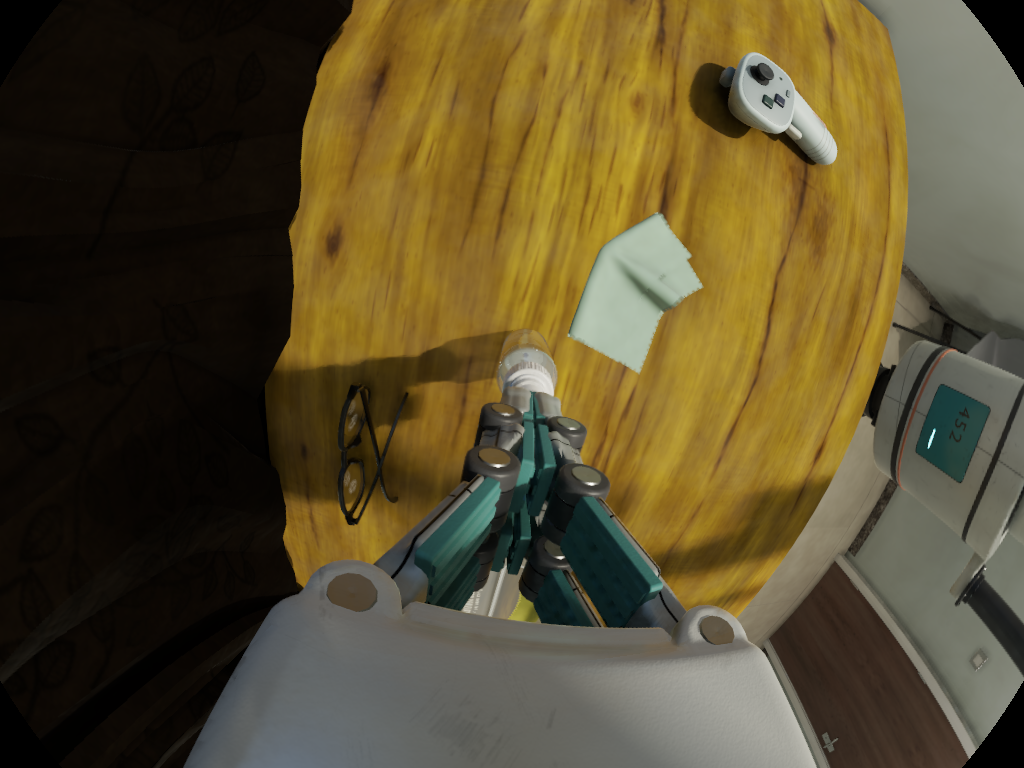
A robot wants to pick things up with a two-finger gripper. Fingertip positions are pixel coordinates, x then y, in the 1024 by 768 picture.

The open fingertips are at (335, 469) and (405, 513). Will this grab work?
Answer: Yes

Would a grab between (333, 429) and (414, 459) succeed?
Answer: Yes

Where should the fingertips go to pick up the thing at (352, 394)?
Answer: [[328, 445], [419, 459]]

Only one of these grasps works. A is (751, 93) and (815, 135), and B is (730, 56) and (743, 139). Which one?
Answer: B

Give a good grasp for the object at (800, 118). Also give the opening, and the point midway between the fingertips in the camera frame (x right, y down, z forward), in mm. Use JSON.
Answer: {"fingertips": [[769, 77], [800, 155]], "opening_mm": 79, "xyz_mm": [243, -238, 183]}

